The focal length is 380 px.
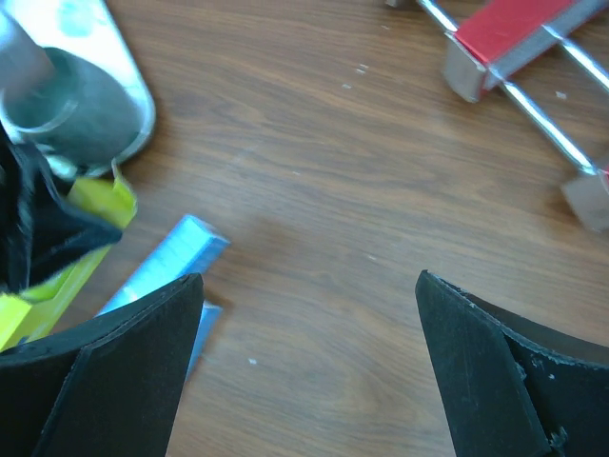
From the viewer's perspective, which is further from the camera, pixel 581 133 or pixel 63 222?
pixel 581 133

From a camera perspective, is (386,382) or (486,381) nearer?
(486,381)

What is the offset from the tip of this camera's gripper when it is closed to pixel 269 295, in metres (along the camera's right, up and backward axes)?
(-0.037, -0.037, -0.189)

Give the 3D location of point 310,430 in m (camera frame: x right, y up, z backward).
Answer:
(-0.001, -0.164, -0.311)

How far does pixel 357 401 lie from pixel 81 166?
33.6cm

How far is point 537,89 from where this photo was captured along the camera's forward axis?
32.6cm

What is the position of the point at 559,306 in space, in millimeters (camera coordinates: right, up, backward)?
(195, -57, -293)

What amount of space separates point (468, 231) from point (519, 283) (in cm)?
5.7

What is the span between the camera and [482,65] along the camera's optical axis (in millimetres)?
264

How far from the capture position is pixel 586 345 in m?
0.077

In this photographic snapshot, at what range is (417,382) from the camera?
0.992 feet

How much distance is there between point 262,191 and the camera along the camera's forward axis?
0.358m

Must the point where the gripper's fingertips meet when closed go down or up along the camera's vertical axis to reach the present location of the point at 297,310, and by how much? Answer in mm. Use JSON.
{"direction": "down", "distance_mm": 50}

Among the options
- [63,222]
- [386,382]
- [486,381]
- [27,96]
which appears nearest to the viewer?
[486,381]

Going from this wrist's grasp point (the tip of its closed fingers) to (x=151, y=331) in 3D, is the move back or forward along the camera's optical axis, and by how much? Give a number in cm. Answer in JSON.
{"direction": "back", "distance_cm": 4.8}

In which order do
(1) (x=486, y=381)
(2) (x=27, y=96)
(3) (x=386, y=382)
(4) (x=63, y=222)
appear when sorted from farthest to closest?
(2) (x=27, y=96) → (3) (x=386, y=382) → (4) (x=63, y=222) → (1) (x=486, y=381)

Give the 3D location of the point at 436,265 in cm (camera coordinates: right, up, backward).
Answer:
(10.5, -2.6, -31.6)

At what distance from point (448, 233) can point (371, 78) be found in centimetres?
16.5

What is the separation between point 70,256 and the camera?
248mm

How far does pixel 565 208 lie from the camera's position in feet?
0.999

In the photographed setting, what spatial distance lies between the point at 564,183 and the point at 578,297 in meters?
0.094

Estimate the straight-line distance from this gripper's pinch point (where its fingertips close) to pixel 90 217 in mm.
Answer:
181

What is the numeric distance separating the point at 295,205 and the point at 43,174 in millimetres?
199

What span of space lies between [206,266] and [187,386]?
4.31 inches

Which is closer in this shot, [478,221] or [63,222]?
[63,222]

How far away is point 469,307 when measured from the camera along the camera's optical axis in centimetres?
10.4

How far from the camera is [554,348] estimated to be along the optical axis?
73 millimetres
